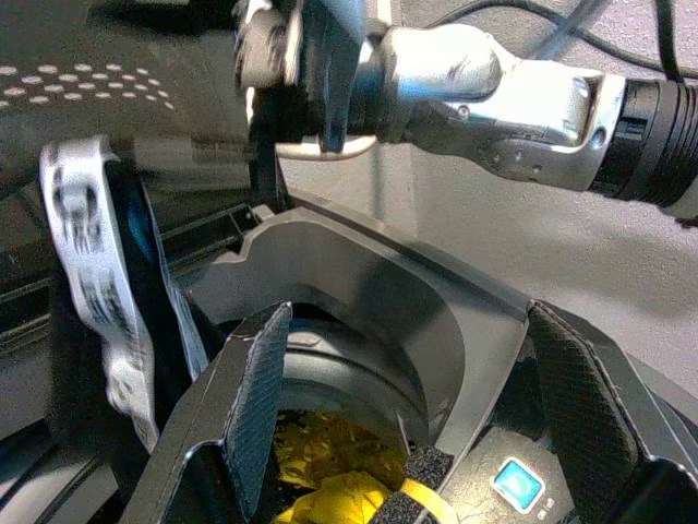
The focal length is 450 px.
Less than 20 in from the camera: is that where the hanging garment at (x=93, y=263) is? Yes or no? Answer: Yes
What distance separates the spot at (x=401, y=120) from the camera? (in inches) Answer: 8.2 in
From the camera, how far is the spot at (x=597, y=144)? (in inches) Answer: 7.9 in
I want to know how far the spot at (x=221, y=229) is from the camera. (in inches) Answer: 16.7 in
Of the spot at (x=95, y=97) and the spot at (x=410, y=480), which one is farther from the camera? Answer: The spot at (x=95, y=97)
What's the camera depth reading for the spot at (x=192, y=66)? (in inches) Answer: 15.2 in
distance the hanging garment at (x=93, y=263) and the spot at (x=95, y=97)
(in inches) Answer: 7.9 in
